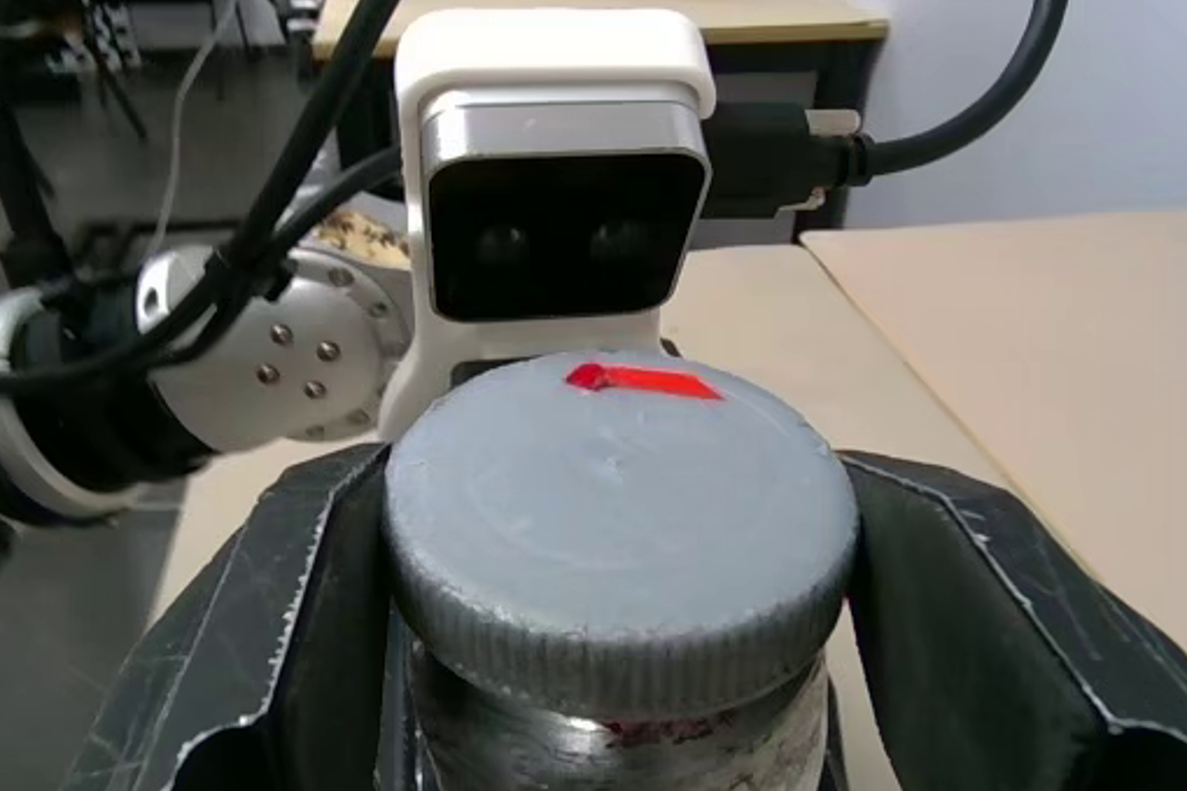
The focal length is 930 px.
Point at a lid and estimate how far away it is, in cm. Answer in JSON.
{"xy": [623, 528], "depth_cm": 8.5}
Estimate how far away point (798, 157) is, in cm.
16.1
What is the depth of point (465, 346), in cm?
16.4
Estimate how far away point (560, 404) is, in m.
0.105
